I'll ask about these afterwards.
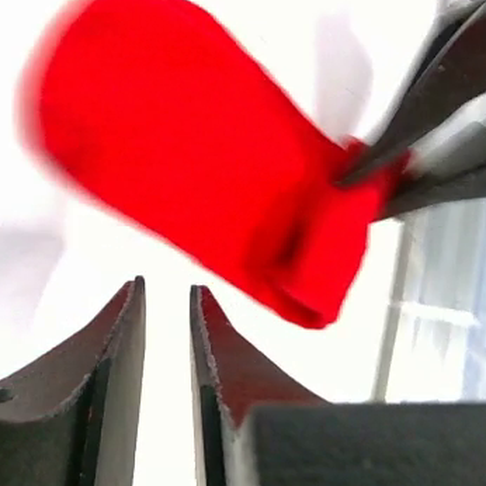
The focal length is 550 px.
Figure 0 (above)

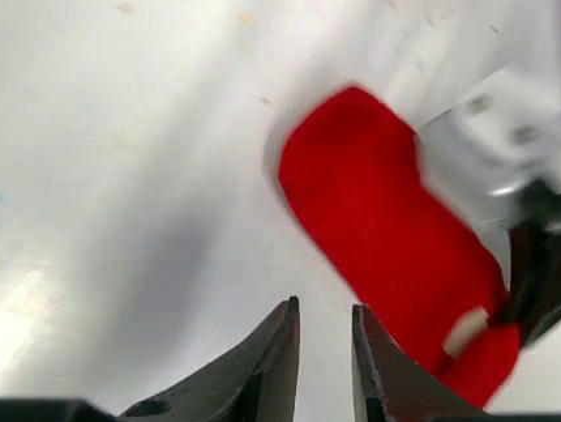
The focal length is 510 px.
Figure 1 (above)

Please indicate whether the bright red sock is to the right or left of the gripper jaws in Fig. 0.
Left
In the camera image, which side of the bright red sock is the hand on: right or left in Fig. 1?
Left
